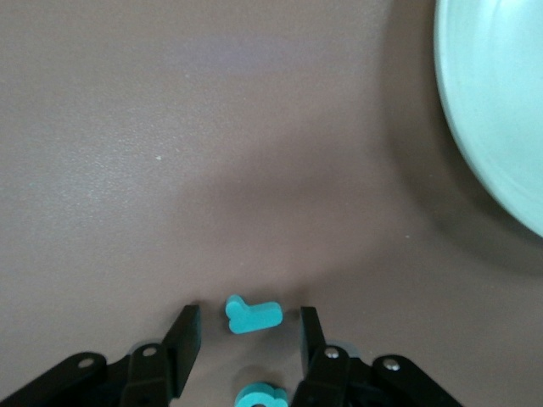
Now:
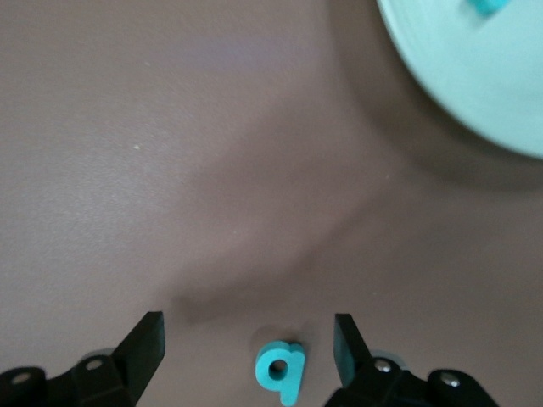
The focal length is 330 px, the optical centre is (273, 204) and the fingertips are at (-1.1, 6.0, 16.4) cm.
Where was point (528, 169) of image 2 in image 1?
out of view
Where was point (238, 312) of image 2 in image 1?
[228, 345]
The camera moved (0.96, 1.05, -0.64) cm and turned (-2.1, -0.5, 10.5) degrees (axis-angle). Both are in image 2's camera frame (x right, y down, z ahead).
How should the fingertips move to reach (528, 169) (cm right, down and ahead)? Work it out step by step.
Same point in image 1: out of view, so can't triangulate
Estimated depth ≈ 16.8 cm
Right of the camera ≈ 13.2 cm
Down from the camera ≈ -1.8 cm
From the fingertips = (right, down, depth) − fingertips = (13.2, -1.8, 16.8) − (-1.1, 6.0, 16.4) = (14.3, -7.8, 0.4) cm
If I closed now, would that point be between the fingertips? no
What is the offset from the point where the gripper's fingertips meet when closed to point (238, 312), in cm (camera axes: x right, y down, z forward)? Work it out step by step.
Same point in image 1: (228, 345)
Lens distortion: small
Without the rotation = (228, 345) rotated by (2.1, 0.5, -10.5) degrees = (256, 336)
Disparity in y = 336 − 312 = 24 px
Pixels from centre = 336 − 204 = 132 px
Depth = (focal length × move down − pixels from centre × move ahead) / disparity = (330 × 1.05 − 132 × (-0.64)) / 24 = (346.5 − (-84.48)) / 24 = 430.98 / 24 = 18.0 cm
Right of the camera = (x − centre x) × depth / focal length = (238 − 273) × 18.0 / 330 = -1.9 cm
Down from the camera = (y − centre y) × depth / focal length = (312 − 204) × 18.0 / 330 = 5.9 cm
From the fingertips = (right, down, depth) − fingertips = (-1.9, 5.9, 18.0) − (-1.1, 6.0, 16.4) = (-0.8, -0.1, 1.6) cm
If I closed now, would that point be between the fingertips? no
